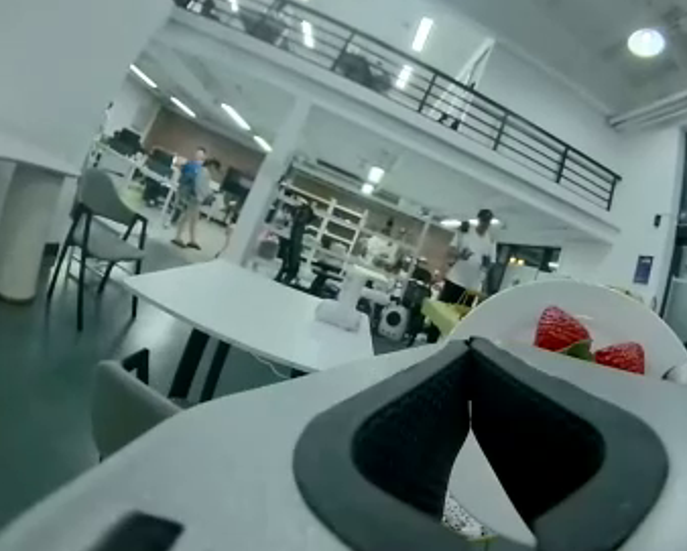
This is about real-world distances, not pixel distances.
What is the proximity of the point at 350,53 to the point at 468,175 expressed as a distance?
238.2cm

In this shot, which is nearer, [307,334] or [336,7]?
[307,334]

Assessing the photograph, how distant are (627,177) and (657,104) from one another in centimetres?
143.9

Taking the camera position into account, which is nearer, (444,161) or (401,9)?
(444,161)

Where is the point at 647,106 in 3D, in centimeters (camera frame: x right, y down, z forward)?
(490.6, -259.5, 286.0)

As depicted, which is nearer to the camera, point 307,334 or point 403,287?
point 307,334

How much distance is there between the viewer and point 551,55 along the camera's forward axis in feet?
11.189

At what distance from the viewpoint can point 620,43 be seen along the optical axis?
2.524 meters

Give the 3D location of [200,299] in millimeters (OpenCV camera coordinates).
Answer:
(-404, 78, 919)

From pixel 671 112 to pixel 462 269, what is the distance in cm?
450.4

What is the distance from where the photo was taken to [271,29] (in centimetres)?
358.1

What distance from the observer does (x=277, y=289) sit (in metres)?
1.347

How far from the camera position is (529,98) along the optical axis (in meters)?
3.694

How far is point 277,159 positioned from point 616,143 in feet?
19.044

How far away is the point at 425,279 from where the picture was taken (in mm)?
4082

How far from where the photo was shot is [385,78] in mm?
3697

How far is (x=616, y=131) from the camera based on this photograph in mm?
3712

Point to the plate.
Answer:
(582, 308)
